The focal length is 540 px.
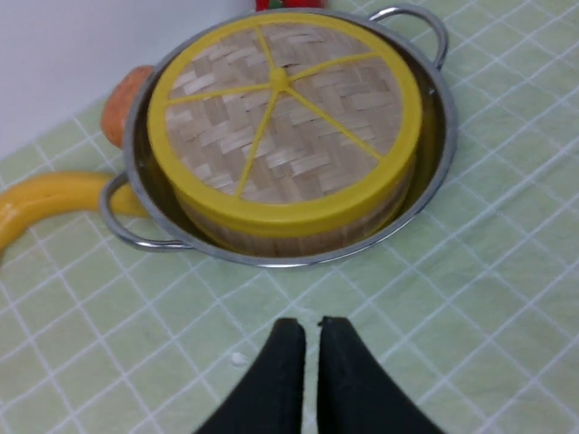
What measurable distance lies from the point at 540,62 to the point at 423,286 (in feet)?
0.87

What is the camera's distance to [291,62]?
0.43m

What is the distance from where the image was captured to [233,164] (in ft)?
1.30

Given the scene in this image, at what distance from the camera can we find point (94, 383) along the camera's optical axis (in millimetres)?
427

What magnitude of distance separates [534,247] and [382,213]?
131 mm

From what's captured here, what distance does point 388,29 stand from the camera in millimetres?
461

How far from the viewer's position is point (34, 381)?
43.6cm

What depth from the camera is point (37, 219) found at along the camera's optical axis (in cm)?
50.2

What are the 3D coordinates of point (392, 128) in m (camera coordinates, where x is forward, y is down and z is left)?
(0.397, -0.065, -0.075)

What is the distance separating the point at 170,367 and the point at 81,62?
0.30 meters

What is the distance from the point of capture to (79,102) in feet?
1.83

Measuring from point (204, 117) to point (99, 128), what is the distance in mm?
182

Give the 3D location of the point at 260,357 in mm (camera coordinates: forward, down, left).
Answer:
(96, 25, 5)

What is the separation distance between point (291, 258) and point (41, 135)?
1.049ft

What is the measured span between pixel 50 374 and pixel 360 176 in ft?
0.95

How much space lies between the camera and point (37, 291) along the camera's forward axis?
47.4 centimetres

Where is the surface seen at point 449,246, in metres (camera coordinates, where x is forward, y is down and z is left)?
(0.442, 0.024, -0.131)

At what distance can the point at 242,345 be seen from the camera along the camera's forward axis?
42.6cm
